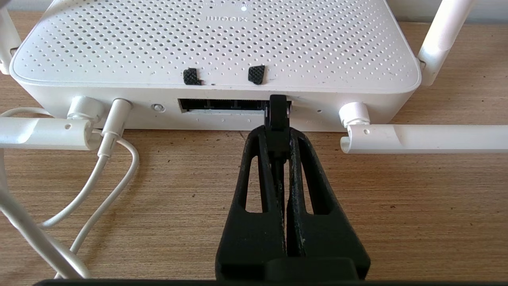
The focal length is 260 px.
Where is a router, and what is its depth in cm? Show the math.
Pixel: (196, 58)
Opposite edges: (10, 65), (419, 65)
Size in pixels = 419 - 10 = 409 px
Real size ≈ 19.7 cm
Distance from the camera = focal length * real size / size in pixels = 260 * 19.7 / 409 = 12.5 cm
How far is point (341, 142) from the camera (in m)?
0.128
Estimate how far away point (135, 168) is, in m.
0.130
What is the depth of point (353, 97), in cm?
12.2
